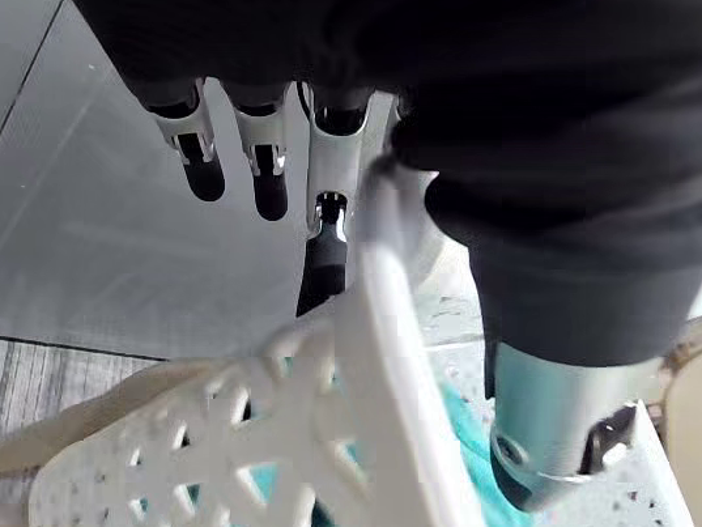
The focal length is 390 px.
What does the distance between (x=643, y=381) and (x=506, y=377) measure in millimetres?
24

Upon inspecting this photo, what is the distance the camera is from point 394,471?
0.07 m

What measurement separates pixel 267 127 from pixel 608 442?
0.13 meters

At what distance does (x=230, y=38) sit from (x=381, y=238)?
0.04 metres

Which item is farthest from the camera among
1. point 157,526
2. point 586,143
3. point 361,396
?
point 157,526

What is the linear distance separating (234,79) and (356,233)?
40 mm

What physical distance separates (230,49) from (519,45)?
50 mm

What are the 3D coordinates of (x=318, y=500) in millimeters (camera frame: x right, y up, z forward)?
(-6, -44, 73)

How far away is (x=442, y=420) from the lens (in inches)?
2.54

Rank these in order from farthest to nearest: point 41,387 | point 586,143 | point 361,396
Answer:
point 41,387, point 361,396, point 586,143

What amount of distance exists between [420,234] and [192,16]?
0.177 feet

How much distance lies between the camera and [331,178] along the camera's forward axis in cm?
12.3

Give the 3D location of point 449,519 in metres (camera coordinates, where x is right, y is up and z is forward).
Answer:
(0.016, -0.041, 0.063)

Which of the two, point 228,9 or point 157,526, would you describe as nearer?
point 228,9

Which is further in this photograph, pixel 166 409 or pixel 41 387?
pixel 41 387

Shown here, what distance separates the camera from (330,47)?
6.2 cm

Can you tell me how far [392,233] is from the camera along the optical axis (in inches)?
2.97

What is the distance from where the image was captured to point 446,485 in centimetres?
6.4

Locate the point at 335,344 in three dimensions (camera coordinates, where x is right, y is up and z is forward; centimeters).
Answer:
(-0.3, -1.6, 7.5)

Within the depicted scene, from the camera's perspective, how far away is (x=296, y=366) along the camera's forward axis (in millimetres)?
82

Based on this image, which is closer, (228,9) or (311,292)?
(228,9)

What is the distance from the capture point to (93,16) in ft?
0.22

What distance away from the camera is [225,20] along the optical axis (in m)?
0.06
